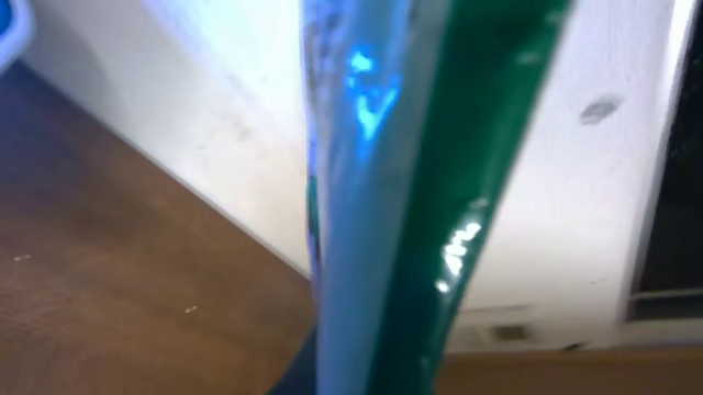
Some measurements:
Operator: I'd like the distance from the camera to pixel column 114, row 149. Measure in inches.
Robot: 11.3 inches, roughly.
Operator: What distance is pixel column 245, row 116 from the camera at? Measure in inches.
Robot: 10.3 inches or so.
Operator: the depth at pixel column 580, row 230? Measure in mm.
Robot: Around 328 millimetres.
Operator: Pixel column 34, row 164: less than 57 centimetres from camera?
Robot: Yes.
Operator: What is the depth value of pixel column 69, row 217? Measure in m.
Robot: The depth is 0.247 metres.
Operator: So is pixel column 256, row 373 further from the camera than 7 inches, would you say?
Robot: Yes.
